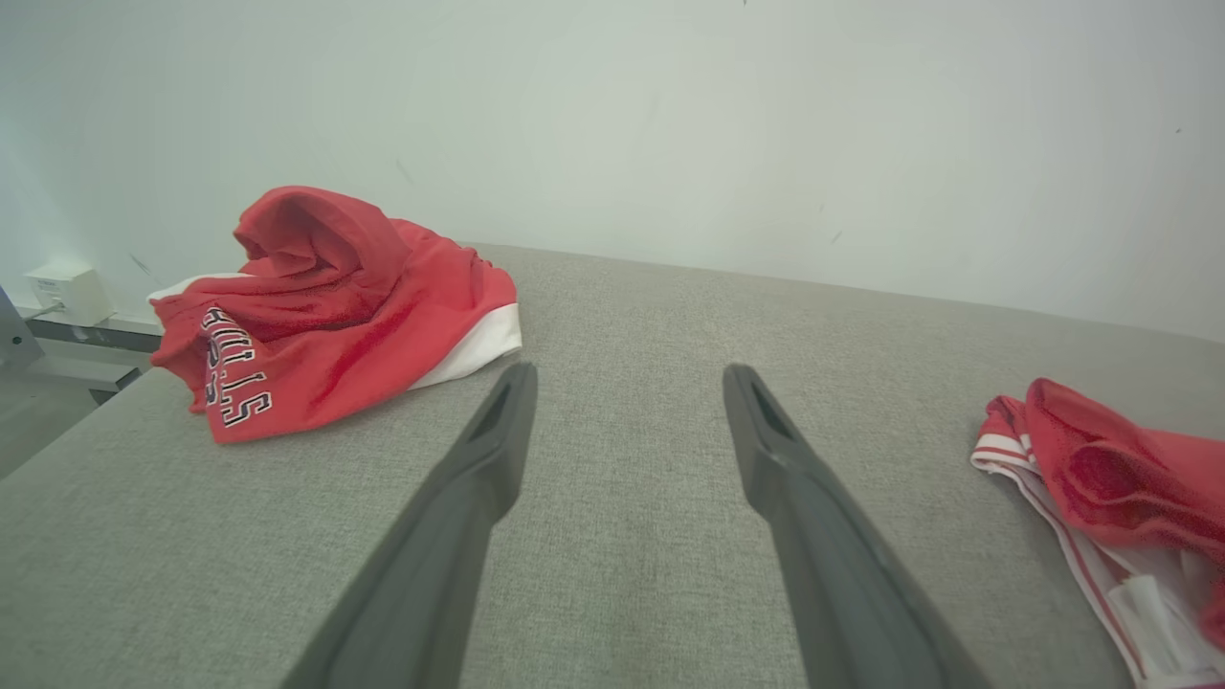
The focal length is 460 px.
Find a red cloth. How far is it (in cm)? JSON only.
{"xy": [303, 341], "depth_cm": 23.1}
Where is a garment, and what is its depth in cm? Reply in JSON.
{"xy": [1116, 479], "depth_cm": 19.5}
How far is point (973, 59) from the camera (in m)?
0.499
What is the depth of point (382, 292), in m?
0.261
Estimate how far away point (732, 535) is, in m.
0.206
